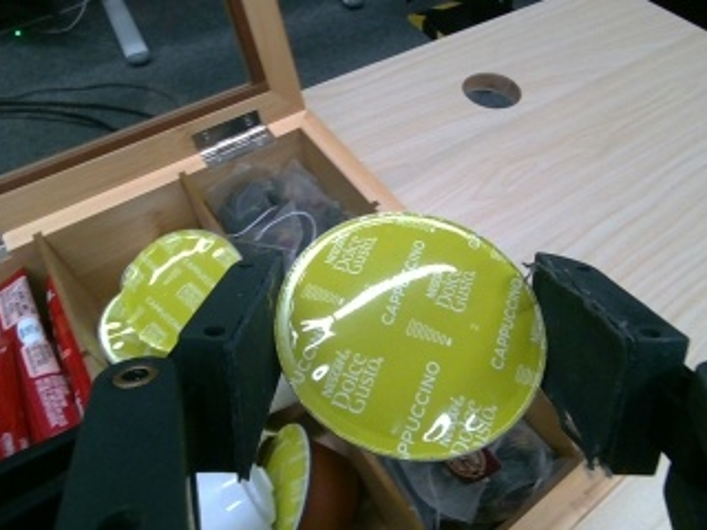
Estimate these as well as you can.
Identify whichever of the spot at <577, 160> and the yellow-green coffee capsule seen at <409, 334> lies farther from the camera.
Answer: The spot at <577, 160> sits farther back.
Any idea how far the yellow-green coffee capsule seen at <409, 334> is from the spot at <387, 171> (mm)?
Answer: Straight line: 284 mm.
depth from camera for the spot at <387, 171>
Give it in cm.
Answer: That's 35.2 cm.
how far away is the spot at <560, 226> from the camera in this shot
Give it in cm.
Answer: I'd say 32.1 cm.
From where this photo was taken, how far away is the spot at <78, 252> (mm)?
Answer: I'd say 240 mm.
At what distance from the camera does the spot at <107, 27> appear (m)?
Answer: I'd estimate 1.662 m.
